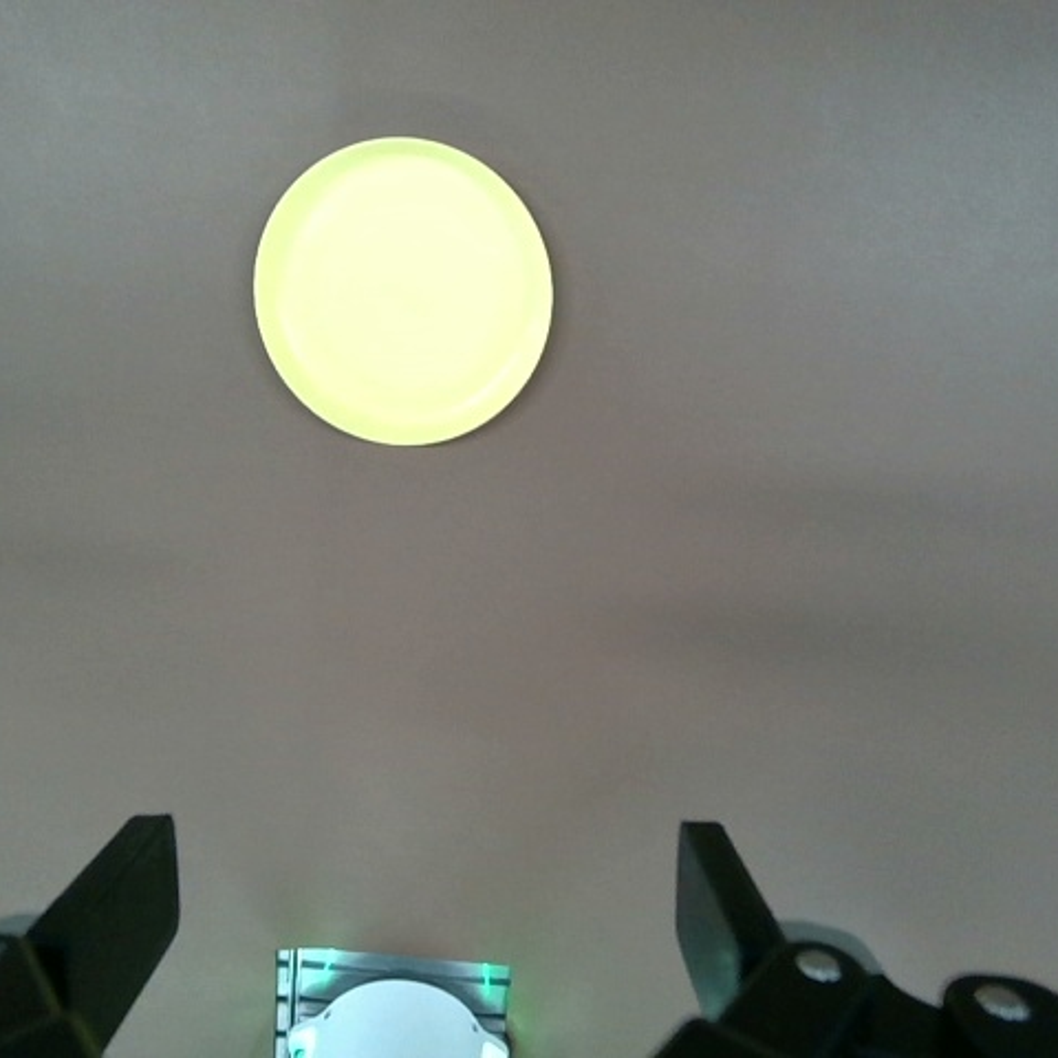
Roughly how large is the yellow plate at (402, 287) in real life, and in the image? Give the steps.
Real size ≈ 18.6 cm
Opposite edges: (403, 139), (403, 444)
Size in the image = 444 − 139 = 305 px
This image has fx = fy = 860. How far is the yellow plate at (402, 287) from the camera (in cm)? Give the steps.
Distance from the camera = focal length × real size ÷ size in the image = 860 × 18.6 ÷ 305 = 52.4 cm
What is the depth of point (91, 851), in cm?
67.1
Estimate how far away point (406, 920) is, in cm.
68.9
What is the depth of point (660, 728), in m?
0.635
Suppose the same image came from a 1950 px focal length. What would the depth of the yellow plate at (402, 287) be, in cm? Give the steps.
Distance from the camera = focal length × real size ÷ size in the image = 1950 × 18.6 ÷ 305 = 118.9 cm
